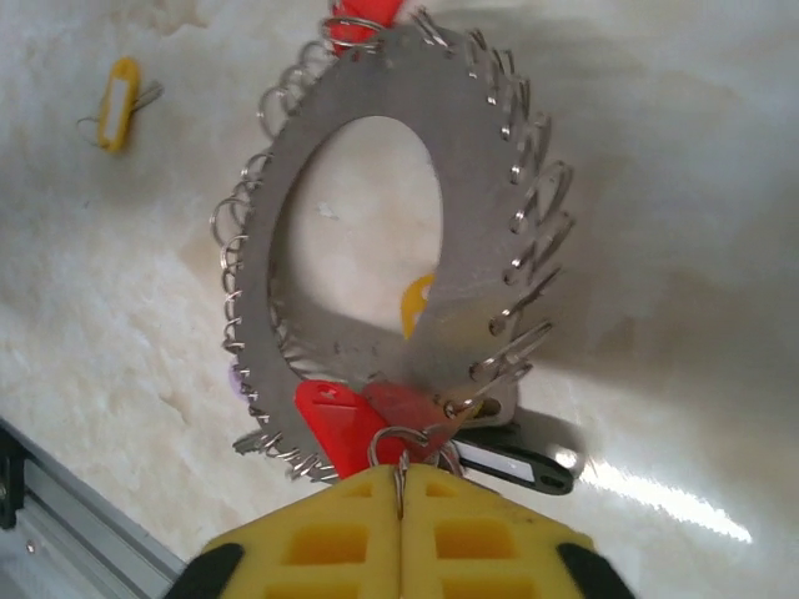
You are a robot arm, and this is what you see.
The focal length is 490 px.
> To centre the yellow tag seen at (x=122, y=77), which direction would be productive to pan, right or left?
A. right
B. left
B.
> Suppose the image is a map with north at the top. Is the red-tagged key seen at (x=342, y=421) north of the yellow tag seen at (x=122, y=77)?
A. yes
B. no
B.
> Of the yellow tag seen at (x=122, y=77) or the red-tagged key seen at (x=342, y=421), which one would someone be wrong to call the one on the left in this photo?
A. the yellow tag
B. the red-tagged key
B.
> Assuming the yellow tag seen at (x=122, y=77) and the red-tagged key seen at (x=342, y=421) were identical in real size, which would cover more pixels, the yellow tag seen at (x=122, y=77) or the red-tagged key seen at (x=342, y=421)?
A. the red-tagged key
B. the yellow tag
A.
